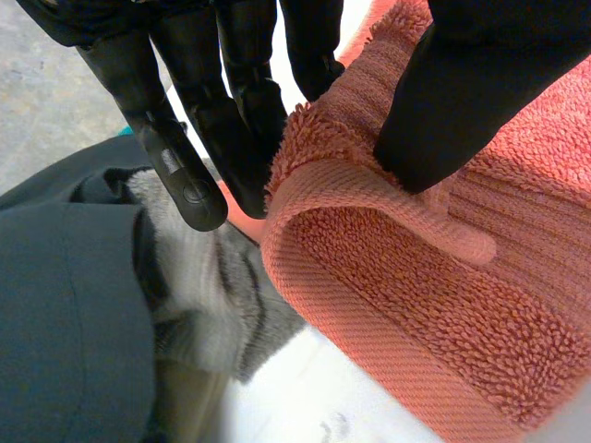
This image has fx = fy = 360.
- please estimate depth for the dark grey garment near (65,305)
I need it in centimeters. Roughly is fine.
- 15 cm
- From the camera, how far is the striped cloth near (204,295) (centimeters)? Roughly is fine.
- 17 cm
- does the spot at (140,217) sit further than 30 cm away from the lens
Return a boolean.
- False
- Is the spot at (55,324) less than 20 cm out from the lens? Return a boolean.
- True
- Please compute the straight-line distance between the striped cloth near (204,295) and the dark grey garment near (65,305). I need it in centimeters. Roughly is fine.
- 6 cm
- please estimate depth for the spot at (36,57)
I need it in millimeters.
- 495 mm
